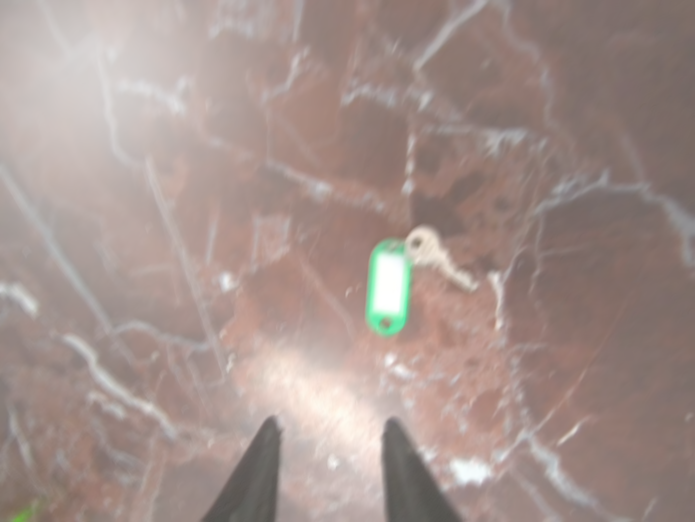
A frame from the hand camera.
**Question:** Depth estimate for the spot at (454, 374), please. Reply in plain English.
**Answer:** 16.3 cm.

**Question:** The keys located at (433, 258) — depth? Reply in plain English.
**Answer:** Depth: 15.7 cm.

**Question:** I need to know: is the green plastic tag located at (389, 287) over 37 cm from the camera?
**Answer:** no

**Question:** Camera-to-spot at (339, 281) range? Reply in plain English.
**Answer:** The depth is 16.9 cm.

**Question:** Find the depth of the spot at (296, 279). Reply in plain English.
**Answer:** The spot at (296, 279) sits about 17.3 cm away.

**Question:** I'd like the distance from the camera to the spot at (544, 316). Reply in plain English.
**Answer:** The spot at (544, 316) sits about 15.3 cm away.

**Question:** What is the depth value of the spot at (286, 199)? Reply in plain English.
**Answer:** Depth: 16.9 cm.

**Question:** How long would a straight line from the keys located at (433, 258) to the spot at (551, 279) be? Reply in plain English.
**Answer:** About 5.6 cm.

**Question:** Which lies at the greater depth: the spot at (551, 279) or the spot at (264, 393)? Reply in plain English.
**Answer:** The spot at (264, 393).

